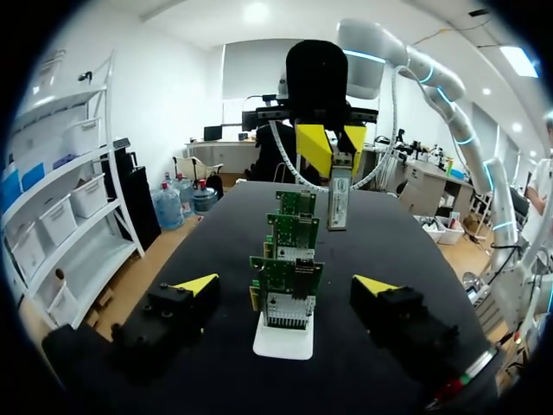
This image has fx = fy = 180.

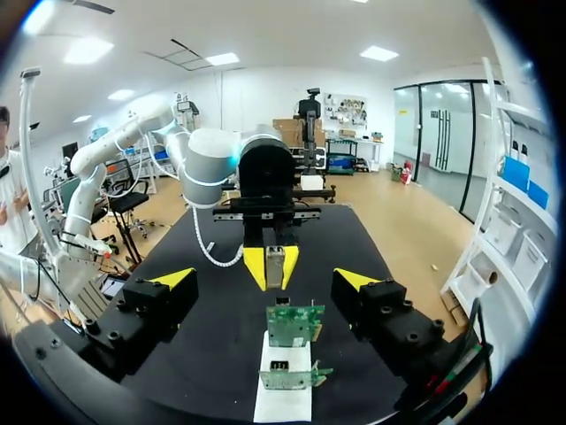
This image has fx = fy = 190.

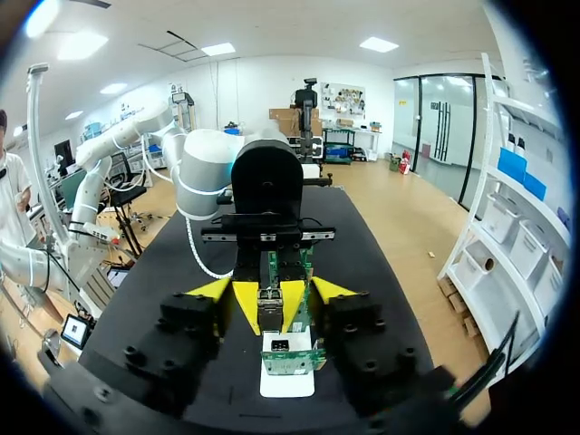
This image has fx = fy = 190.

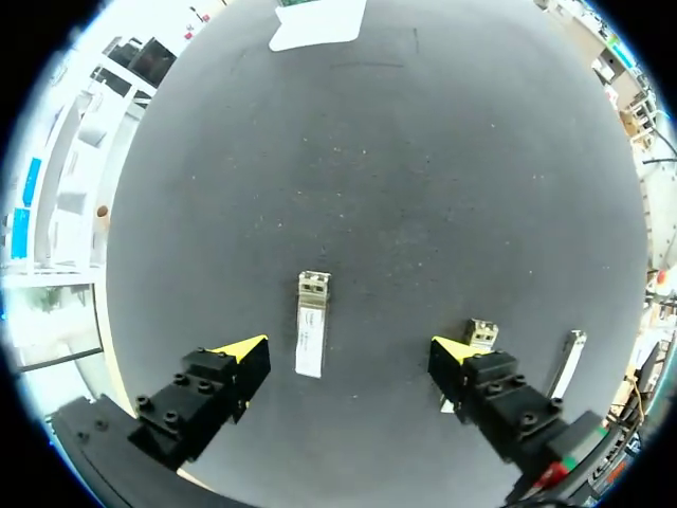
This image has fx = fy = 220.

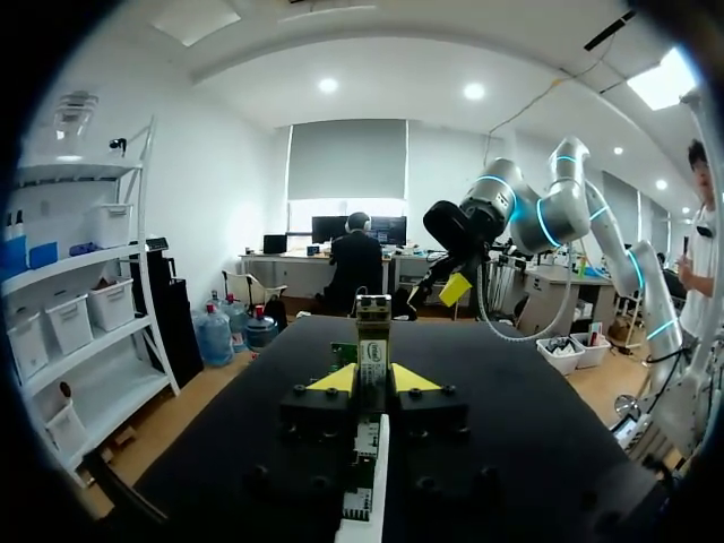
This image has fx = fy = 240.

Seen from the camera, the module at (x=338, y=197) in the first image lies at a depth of 15 cm.
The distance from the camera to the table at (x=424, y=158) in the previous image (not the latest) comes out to 11 cm.
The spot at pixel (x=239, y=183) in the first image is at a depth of 73 cm.
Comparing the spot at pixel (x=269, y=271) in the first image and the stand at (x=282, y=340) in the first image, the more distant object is the stand at (x=282, y=340) in the first image.
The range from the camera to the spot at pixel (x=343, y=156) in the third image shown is 375 cm.
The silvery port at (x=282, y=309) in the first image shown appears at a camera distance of 17 cm.
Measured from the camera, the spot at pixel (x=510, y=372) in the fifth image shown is 42 cm away.
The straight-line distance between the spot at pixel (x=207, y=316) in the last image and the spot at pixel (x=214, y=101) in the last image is 219 cm.
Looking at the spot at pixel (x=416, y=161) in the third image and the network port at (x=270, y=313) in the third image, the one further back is the spot at pixel (x=416, y=161) in the third image.
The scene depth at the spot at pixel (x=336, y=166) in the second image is 365 cm.
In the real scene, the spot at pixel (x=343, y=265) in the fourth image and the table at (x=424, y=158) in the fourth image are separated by 7 cm, point to point.
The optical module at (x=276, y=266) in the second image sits 15 cm from the camera.
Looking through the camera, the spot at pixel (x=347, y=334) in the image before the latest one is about 11 cm away.
